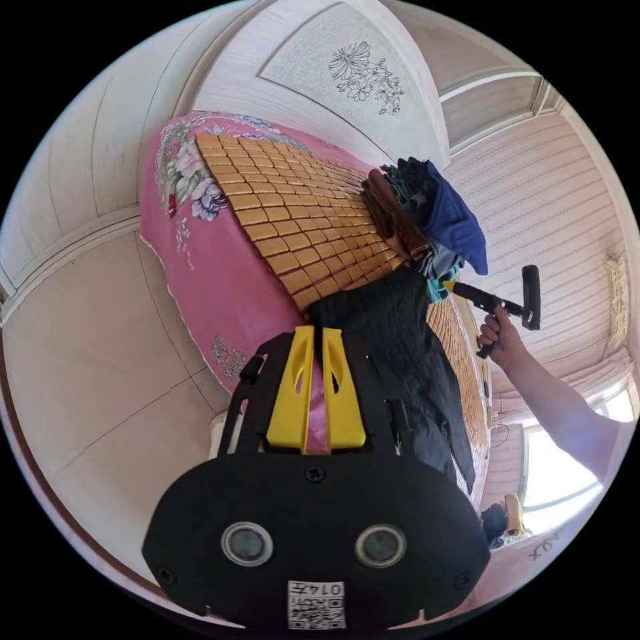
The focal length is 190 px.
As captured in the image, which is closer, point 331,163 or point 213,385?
point 331,163

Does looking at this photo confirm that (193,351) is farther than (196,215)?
Yes

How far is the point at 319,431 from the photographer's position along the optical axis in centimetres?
27.1

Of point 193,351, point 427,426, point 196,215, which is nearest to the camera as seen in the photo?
point 196,215

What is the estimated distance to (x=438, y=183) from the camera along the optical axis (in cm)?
39.1

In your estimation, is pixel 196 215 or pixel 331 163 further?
pixel 331 163

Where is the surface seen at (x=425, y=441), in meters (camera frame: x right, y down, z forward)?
(0.250, 0.279, 0.365)

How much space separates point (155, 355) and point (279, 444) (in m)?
0.904

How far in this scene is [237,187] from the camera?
0.256 meters

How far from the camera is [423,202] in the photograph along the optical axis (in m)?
0.414

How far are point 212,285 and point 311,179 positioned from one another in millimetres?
401

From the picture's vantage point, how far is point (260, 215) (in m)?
0.274

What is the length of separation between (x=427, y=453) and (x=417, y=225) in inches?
24.37

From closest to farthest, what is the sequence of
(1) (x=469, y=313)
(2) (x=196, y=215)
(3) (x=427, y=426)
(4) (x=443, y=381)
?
(2) (x=196, y=215) < (3) (x=427, y=426) < (4) (x=443, y=381) < (1) (x=469, y=313)

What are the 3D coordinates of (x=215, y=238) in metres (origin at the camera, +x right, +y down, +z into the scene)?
(-0.170, -0.139, 0.248)

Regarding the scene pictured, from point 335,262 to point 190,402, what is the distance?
815 mm

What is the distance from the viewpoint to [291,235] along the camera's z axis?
30.6 centimetres

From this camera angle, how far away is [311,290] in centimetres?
29.2

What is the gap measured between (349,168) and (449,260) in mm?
593

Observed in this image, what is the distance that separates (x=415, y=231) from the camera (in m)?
0.494

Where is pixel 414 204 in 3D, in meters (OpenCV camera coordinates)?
(0.261, -0.350, 0.431)

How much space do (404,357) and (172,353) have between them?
88.9 cm

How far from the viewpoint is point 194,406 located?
2.181 ft
